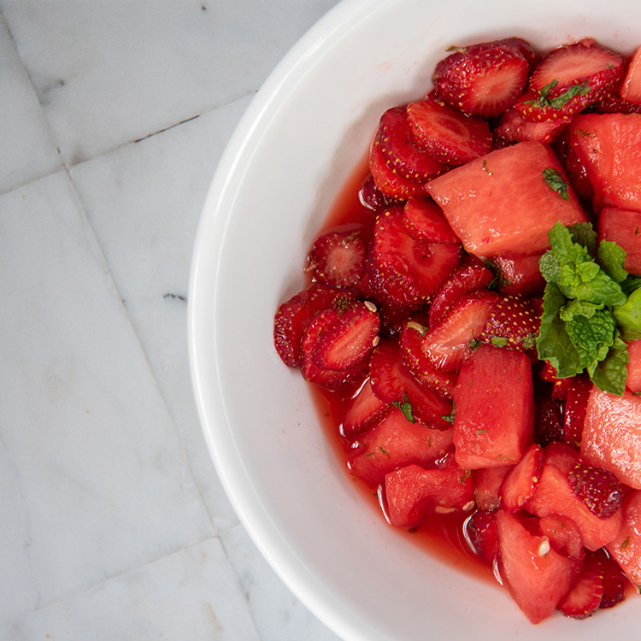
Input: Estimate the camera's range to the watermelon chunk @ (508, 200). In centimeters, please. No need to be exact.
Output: 26 centimeters.
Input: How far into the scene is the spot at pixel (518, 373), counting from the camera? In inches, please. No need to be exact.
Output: 10 inches.
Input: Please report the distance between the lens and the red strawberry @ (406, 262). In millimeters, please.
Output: 278 millimeters.
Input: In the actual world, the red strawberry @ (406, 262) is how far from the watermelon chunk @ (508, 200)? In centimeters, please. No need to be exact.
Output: 4 centimeters.
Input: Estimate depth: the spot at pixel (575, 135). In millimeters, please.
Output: 269 millimeters.
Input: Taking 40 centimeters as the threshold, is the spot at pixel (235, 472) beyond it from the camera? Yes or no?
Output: No.
